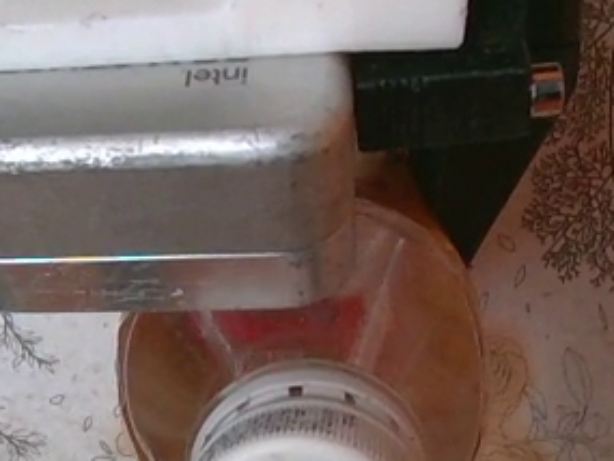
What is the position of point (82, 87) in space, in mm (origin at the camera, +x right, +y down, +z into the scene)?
(-21, -13, 78)

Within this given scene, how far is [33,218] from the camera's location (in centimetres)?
7.9

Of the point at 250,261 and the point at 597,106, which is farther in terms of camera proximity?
the point at 597,106

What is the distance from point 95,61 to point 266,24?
0.054 feet

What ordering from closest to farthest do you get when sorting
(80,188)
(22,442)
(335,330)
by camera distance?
(80,188) → (335,330) → (22,442)

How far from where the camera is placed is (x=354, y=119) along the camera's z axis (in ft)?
0.27

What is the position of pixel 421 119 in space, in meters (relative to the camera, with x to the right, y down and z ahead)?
(0.012, -0.012, 0.088)

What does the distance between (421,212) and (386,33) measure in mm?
56

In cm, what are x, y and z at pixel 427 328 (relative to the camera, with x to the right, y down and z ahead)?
(1.8, 1.5, 13.0)

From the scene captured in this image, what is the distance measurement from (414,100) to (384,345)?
0.159 feet

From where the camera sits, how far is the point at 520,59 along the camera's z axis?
0.283ft

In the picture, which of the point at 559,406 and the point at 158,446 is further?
the point at 559,406

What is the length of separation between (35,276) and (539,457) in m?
0.24

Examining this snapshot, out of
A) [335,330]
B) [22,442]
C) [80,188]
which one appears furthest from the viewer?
[22,442]

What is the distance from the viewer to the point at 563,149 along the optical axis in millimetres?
282

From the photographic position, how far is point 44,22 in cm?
7.7

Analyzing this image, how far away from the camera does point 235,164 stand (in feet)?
0.24

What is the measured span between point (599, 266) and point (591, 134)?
4.4 cm

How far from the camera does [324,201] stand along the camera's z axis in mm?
79

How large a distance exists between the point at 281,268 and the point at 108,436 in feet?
0.69

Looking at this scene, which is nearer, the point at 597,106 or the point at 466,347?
the point at 466,347

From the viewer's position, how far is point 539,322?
285mm

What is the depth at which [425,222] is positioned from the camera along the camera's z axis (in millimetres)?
133
